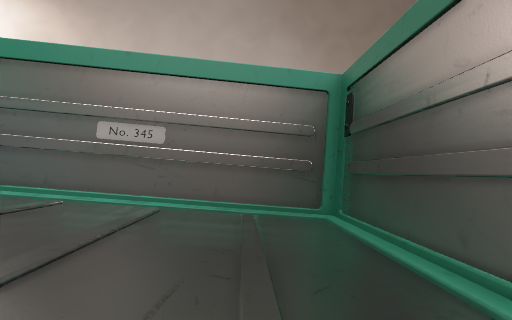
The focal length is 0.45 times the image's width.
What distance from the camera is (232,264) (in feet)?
0.343

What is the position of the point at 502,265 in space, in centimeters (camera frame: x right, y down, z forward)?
(9.5, 4.1, 9.2)

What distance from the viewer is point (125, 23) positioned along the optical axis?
2133 mm

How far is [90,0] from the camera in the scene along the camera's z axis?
6.982ft

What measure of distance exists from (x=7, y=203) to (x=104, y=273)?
0.179m

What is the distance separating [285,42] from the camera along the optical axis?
2.210m

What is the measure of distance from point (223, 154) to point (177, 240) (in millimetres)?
127

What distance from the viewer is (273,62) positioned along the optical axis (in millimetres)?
2191

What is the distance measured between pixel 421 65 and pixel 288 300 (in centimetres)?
15.2

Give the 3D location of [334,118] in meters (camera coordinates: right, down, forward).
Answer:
(0.085, -0.045, 0.257)

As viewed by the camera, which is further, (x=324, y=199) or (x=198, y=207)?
(x=324, y=199)

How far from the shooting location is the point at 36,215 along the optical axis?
16.1 cm

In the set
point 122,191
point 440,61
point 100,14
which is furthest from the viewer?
point 100,14

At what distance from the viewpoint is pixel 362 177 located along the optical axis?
203mm

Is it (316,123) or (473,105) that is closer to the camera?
(473,105)

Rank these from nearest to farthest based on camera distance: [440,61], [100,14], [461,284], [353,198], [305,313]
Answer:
1. [305,313]
2. [461,284]
3. [440,61]
4. [353,198]
5. [100,14]

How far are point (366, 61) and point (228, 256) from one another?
19.5 cm

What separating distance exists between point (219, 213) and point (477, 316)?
183 millimetres

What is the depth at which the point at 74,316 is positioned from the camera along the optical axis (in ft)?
0.202

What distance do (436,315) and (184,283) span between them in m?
0.084

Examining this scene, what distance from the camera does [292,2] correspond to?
7.348 feet

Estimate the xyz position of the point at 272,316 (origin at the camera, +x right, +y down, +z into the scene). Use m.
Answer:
(0.004, 0.042, 0.064)

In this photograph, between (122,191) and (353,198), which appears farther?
(122,191)
